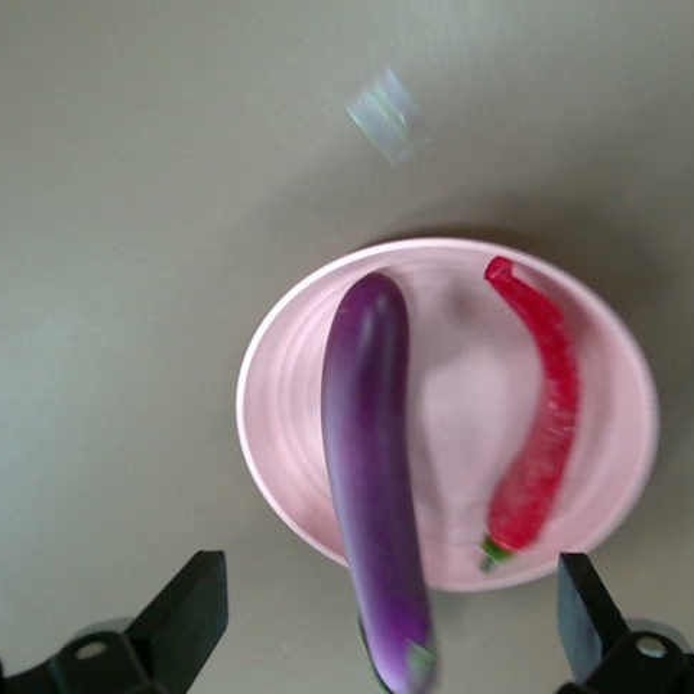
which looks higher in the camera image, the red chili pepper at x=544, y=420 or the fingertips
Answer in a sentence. The red chili pepper at x=544, y=420 is higher in the camera image.
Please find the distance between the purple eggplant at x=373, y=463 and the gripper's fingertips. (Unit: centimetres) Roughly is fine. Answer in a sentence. It measures 9 centimeters.
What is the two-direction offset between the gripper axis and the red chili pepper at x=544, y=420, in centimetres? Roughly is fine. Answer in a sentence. You'd move 6 centimeters to the right and 2 centimeters up.
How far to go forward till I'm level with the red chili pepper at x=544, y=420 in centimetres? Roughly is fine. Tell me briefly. 10 centimeters in the pointing direction.
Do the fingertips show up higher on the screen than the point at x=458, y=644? Yes.
